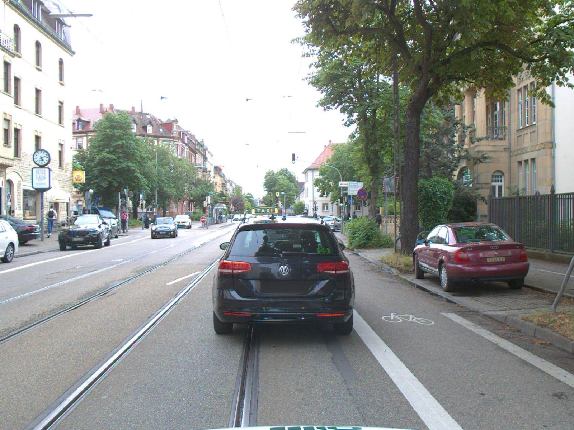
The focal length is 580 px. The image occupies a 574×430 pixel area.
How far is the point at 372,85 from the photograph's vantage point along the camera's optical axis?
2509 centimetres

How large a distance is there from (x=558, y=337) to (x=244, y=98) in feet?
50.9

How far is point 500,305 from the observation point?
10.3 m

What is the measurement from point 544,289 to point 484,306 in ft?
8.25

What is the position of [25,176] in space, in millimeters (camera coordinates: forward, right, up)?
(41645, -18845, 2639)

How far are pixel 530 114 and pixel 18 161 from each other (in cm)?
3340

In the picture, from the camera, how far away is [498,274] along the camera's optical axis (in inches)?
466

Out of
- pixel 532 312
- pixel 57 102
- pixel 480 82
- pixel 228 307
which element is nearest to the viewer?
pixel 228 307

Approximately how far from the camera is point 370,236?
2812cm

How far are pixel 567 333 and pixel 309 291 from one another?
3461mm

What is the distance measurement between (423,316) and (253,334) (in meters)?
3.80

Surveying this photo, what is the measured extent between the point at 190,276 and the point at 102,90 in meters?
9.32

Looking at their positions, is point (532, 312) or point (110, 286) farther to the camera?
point (110, 286)

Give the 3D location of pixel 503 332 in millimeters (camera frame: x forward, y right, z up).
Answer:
(7993, 2981, -1539)

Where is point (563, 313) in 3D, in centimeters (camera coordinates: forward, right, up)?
(822, 391, -133)

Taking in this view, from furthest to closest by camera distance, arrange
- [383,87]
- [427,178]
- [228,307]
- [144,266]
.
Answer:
[427,178] > [383,87] > [144,266] > [228,307]

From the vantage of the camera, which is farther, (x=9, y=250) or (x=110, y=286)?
(x=9, y=250)

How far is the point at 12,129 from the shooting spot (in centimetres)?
3695

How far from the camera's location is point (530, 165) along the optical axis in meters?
32.3

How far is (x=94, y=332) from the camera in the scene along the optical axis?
290 inches

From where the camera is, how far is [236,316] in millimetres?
6395

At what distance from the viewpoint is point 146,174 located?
76793mm
